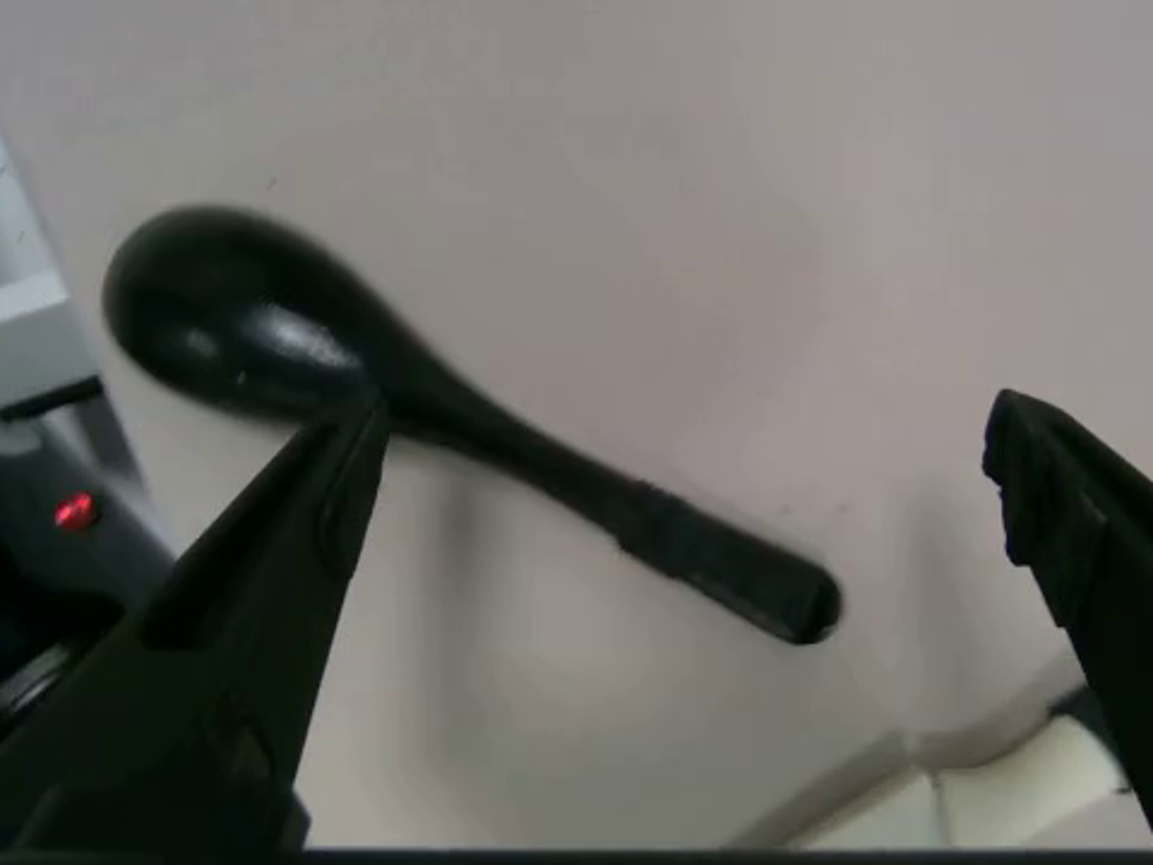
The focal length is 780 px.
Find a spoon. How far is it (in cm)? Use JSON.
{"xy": [255, 337], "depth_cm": 14.4}
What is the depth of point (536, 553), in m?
0.17
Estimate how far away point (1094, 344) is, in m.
0.22
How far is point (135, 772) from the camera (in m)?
0.06
